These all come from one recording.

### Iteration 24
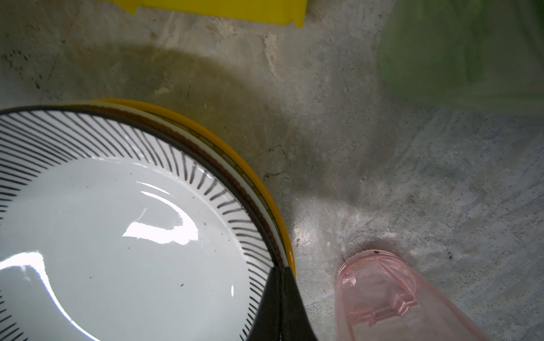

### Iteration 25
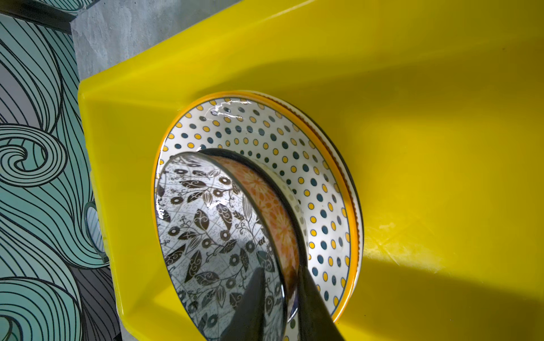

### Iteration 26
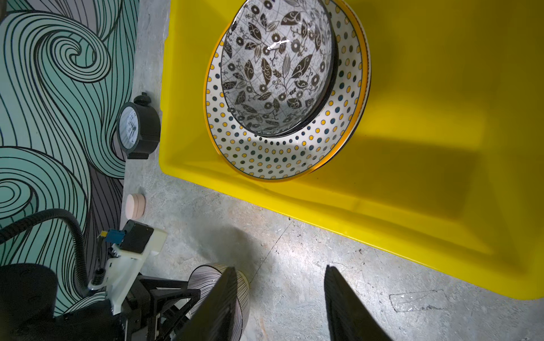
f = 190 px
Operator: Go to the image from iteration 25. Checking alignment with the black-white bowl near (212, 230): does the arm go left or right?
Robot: Left, as far as I can tell.
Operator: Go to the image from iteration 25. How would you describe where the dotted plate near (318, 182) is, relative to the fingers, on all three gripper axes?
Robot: About 3.0 centimeters to the right, 1.4 centimeters up and 6.0 centimeters forward.

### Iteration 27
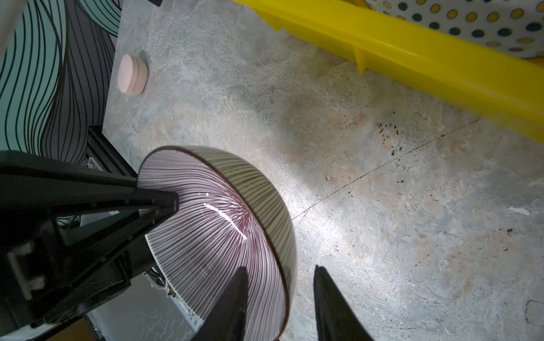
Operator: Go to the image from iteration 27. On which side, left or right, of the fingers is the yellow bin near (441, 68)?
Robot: Right, as far as I can tell.
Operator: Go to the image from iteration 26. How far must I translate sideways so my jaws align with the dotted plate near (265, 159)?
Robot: 1.5 centimeters to the left, more or less.
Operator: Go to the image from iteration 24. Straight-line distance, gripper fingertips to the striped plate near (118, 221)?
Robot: 10.4 centimeters.
